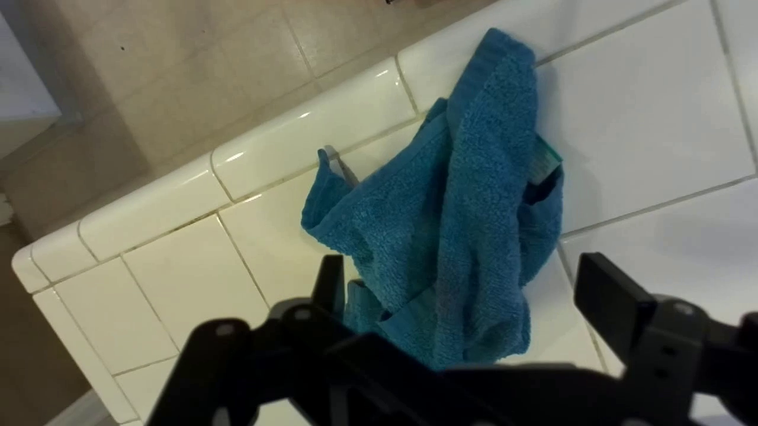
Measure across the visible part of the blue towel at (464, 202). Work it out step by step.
Real size: about 15.0 cm
Opposite edges: (318, 241), (563, 176)
Apparent size = sqrt((563 - 318)^2 + (241 - 176)^2) = 253 px
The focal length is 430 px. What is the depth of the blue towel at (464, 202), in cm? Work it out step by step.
Distance = focal length * real size / apparent size = 430 * 15.0 / 253 = 25.5 cm
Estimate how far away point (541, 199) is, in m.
0.248
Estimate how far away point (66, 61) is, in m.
1.501
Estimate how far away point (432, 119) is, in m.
0.265
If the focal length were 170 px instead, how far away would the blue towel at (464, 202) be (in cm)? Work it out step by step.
Distance = focal length * real size / apparent size = 170 * 15.0 / 253 = 10.1 cm
